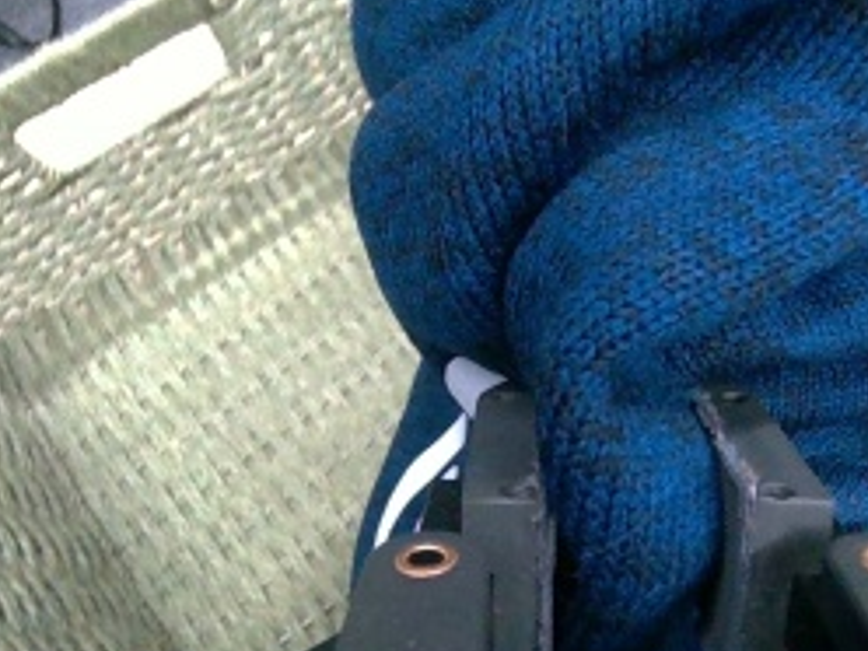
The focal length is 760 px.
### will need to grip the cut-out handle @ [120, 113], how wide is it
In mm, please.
Approximately 24 mm.

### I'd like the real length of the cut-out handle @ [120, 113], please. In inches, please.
My estimate is 3.2 in.

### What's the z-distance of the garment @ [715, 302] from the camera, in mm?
Looks like 84 mm.

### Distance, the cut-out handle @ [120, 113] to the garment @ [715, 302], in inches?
That's roughly 11.6 in.

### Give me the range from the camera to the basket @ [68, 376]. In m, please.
0.346 m or so.

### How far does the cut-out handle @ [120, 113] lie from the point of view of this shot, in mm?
The depth is 292 mm.

